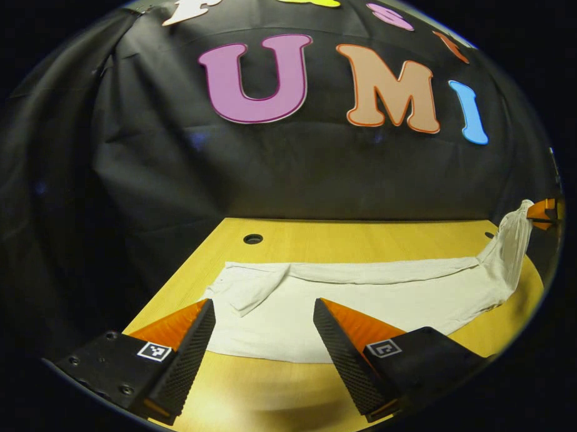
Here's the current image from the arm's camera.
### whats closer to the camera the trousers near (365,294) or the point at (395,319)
The point at (395,319).

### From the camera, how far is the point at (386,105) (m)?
0.417 meters.

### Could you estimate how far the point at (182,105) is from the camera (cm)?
41.9 centimeters.

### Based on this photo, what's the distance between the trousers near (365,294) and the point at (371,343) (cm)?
28.2 centimeters.

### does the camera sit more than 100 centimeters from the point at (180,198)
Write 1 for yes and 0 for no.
0

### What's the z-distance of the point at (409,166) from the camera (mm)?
511 millimeters.

